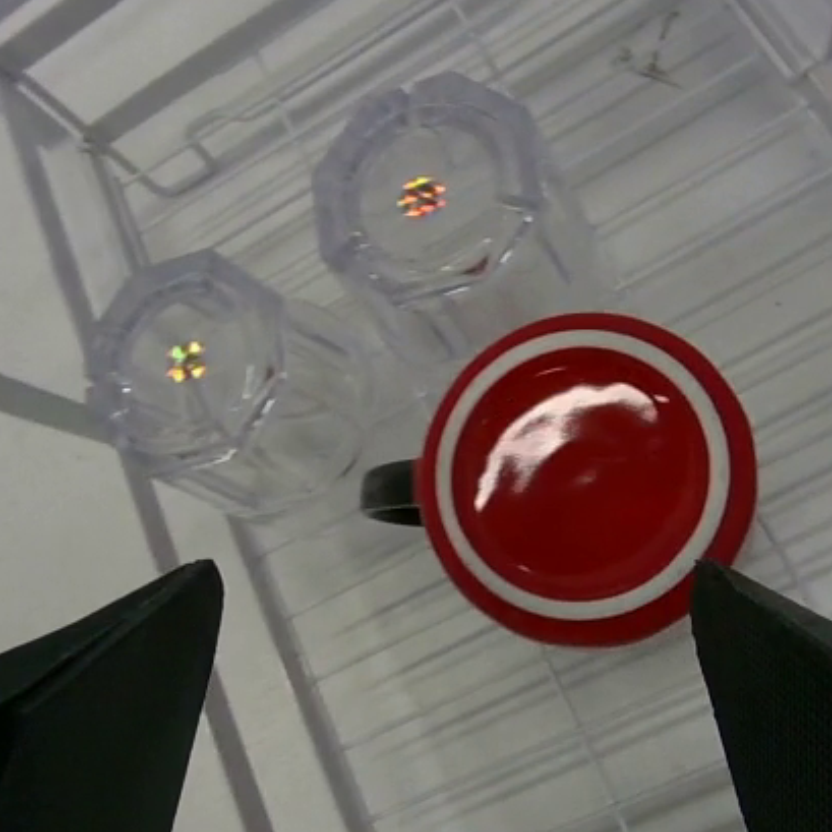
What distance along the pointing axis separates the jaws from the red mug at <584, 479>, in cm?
3.9 cm.
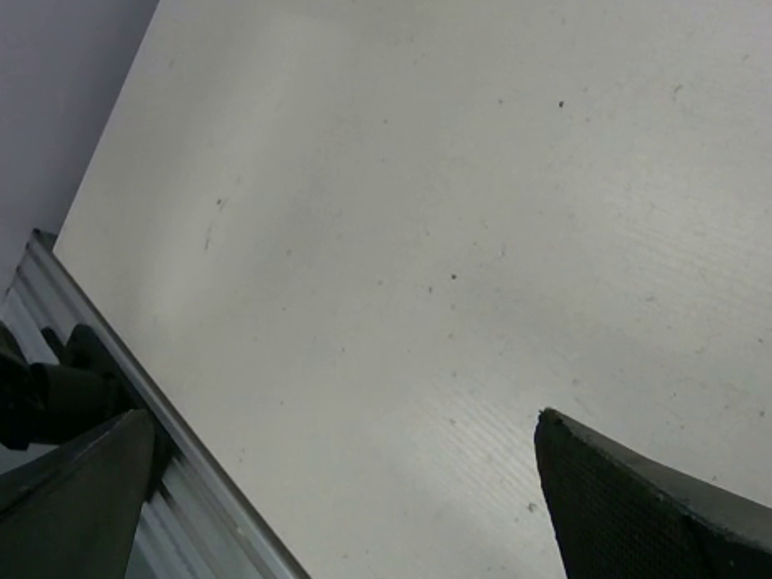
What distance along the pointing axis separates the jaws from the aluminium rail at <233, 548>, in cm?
7.6 cm.
